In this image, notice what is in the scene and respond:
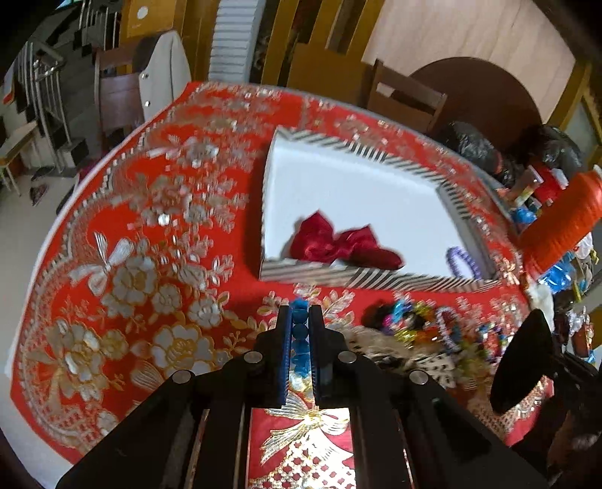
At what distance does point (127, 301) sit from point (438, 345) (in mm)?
288

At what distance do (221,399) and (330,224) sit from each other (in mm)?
186

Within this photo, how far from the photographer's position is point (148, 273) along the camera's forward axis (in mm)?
175

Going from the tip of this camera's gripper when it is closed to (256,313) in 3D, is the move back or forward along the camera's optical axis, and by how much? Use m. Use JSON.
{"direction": "forward", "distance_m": 0.052}

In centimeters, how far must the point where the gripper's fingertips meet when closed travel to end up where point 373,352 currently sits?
6.8

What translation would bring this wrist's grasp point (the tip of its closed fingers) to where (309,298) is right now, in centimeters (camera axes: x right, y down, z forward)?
(0.7, 0.5, 7.3)

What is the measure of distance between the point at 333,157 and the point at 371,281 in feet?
0.72

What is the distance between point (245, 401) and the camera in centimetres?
6.2

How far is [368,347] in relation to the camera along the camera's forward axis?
15.3cm

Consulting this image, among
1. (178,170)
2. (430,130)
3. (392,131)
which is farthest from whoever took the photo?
(430,130)

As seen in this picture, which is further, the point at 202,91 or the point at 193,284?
the point at 202,91

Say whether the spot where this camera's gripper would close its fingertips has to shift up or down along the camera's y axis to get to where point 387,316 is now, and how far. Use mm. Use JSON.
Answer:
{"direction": "down", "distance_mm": 21}

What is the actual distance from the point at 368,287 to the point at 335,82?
995 millimetres

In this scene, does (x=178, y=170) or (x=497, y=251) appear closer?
(x=178, y=170)

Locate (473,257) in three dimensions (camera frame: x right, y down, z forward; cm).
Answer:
(27.5, 0.8, 29.5)

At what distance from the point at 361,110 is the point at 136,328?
2.303 feet

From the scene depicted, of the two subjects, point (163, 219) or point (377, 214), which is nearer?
point (163, 219)

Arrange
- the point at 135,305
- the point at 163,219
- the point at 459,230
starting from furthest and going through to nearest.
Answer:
the point at 459,230 > the point at 163,219 > the point at 135,305

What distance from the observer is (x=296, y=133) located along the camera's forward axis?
1.002 feet

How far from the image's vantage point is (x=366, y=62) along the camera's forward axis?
2.375 ft

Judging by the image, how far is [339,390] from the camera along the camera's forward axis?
0.07m

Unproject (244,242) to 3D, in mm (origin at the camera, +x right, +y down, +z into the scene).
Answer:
(-55, -10, 219)

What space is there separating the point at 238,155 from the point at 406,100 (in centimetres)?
108.6

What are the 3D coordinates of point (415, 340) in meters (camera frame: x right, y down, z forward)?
(0.101, 0.078, 0.177)

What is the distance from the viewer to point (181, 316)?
164mm

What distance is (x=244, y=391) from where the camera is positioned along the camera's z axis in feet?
0.21

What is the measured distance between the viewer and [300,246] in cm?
20.5
